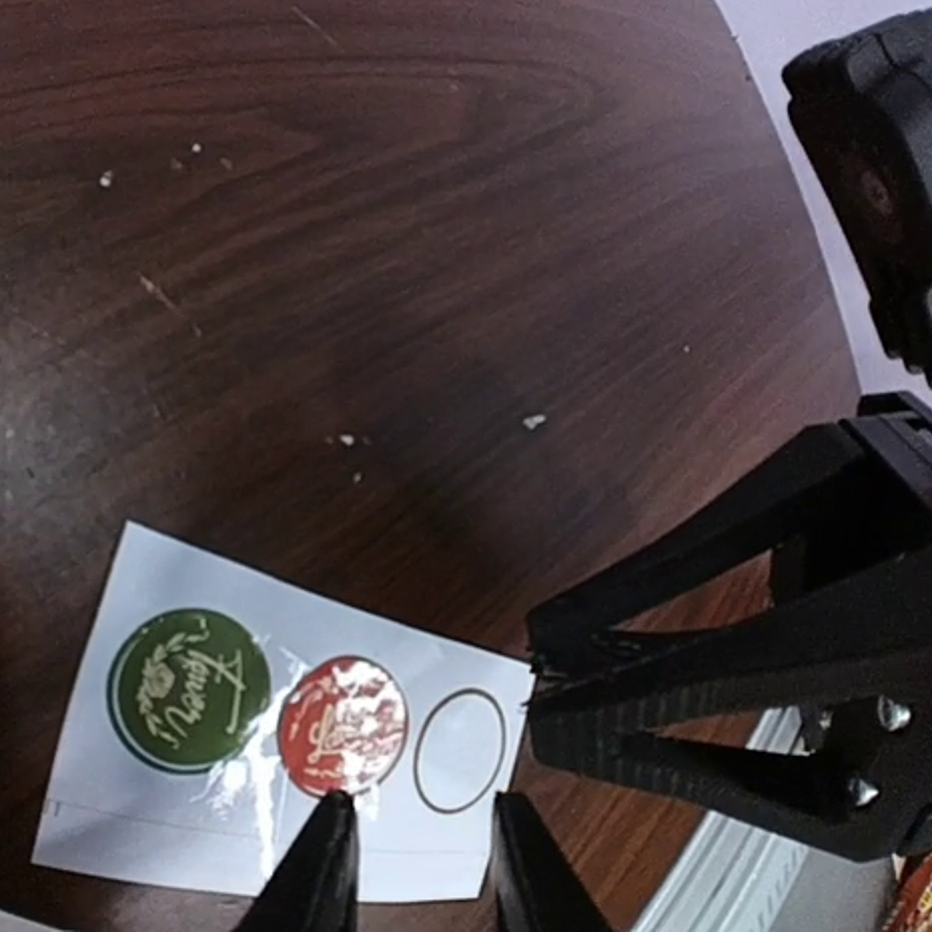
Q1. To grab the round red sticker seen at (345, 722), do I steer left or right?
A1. Left

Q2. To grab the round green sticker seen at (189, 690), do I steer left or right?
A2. Left

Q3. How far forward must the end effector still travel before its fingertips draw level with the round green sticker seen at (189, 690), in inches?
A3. 1.1 in

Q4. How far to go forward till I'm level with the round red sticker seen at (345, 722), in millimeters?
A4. 41 mm

